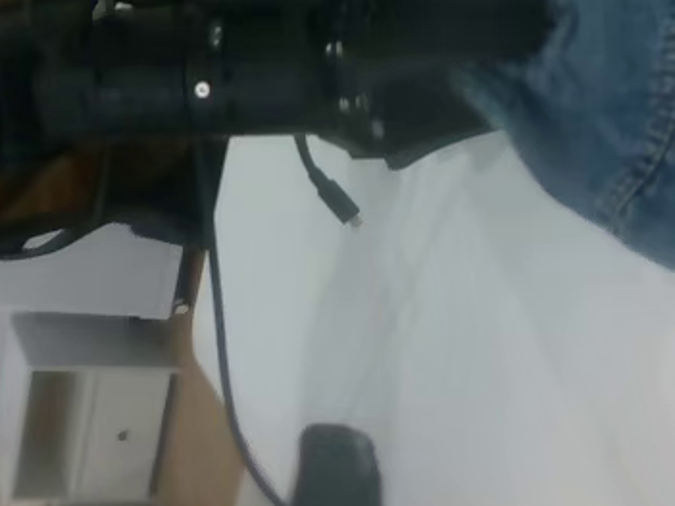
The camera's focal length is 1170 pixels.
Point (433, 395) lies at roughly twenty-two inches from the camera.
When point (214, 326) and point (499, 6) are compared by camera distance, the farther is point (214, 326).
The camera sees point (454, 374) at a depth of twenty-one inches.
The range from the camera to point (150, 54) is seventeen inches.
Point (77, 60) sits seventeen inches from the camera.
